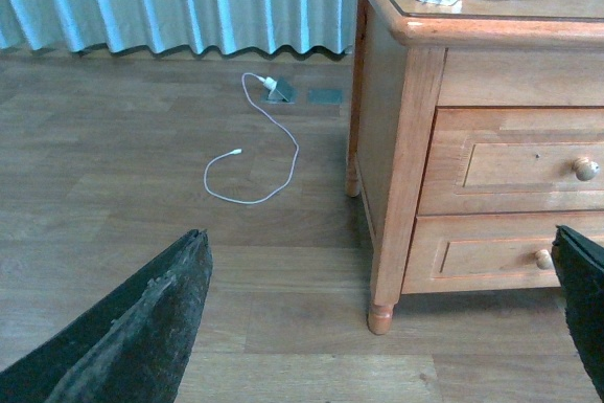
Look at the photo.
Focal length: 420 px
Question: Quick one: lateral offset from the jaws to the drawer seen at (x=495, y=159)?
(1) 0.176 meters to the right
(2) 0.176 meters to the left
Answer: 1

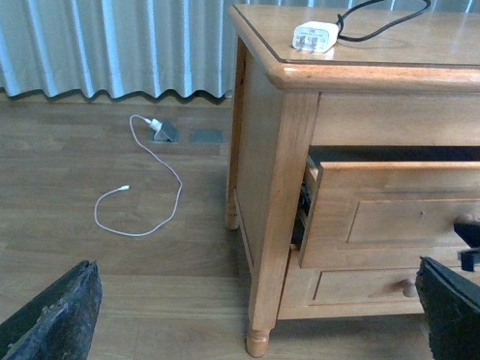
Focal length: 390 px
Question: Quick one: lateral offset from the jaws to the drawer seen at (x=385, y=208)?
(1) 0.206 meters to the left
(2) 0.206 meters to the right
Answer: 2

